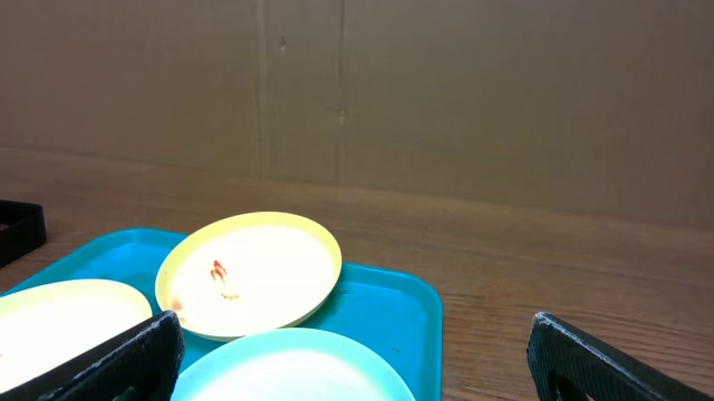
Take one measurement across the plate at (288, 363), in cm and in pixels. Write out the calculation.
Physical span ≈ 14.5 cm
Edges: (193, 364), (388, 364)
Span in pixels = 388 - 193 = 195 px
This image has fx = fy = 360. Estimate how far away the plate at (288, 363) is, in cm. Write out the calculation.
Distance from the camera = focal length * physical span / span in pixels = 360 * 14.5 / 195 = 26.8 cm
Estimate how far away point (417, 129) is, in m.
0.593
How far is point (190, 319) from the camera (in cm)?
33.2
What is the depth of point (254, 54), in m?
0.605
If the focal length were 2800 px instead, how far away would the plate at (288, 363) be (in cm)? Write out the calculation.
Distance from the camera = focal length * physical span / span in pixels = 2800 * 14.5 / 195 = 208.2 cm
